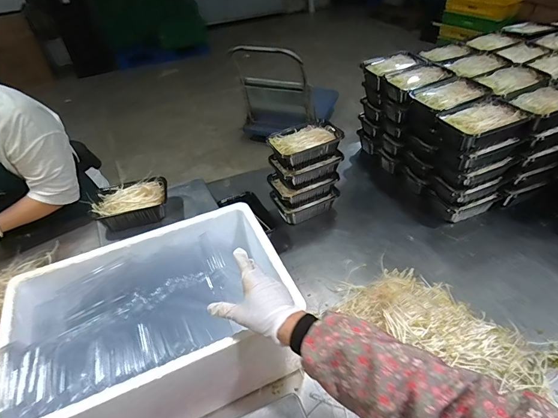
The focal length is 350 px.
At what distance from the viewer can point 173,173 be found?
266.4 cm

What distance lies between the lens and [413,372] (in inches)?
14.76

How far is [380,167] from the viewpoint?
119.4cm

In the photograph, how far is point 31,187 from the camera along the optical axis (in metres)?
0.954

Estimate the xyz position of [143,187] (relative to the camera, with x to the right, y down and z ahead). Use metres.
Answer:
(-0.337, -0.054, 0.865)

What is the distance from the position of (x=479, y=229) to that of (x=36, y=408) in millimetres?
1037

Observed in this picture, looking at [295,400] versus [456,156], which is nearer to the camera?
[295,400]

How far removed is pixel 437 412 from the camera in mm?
333

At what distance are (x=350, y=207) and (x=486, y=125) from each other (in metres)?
0.418

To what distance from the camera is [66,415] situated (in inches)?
18.62

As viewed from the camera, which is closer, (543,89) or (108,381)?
(108,381)

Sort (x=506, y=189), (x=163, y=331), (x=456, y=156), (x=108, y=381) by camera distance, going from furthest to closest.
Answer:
(x=506, y=189) → (x=456, y=156) → (x=163, y=331) → (x=108, y=381)

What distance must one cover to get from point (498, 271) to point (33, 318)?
1.020 m

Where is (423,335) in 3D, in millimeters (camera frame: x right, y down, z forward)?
(272, 239, 665)

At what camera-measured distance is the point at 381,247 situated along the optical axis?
93.1 cm

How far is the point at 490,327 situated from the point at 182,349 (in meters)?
0.597

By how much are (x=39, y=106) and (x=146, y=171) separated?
1735 millimetres

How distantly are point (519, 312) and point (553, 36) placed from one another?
0.961 meters

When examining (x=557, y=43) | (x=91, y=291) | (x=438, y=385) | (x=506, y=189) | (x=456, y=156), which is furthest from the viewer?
(x=557, y=43)

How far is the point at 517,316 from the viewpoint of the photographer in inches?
30.20

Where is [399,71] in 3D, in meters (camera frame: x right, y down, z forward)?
(0.349, -0.397, 1.009)

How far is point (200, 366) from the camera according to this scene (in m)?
0.538

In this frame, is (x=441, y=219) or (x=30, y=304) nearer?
(x=30, y=304)
